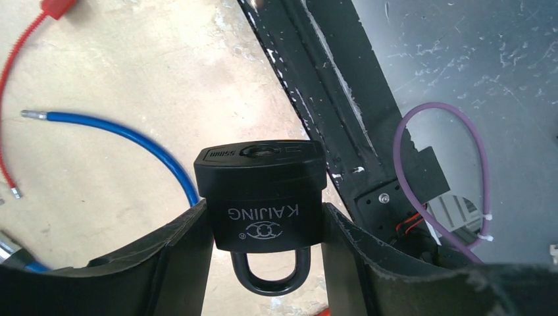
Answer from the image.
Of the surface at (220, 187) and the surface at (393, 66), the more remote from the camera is the surface at (393, 66).
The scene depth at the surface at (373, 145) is 35.2 centimetres.
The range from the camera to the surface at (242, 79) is 34.1 centimetres.
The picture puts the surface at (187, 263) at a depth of 9.8 centimetres.
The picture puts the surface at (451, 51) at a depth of 33.0 centimetres.
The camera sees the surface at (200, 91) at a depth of 34.3 centimetres.
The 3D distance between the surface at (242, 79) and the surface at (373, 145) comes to 18.0 centimetres.
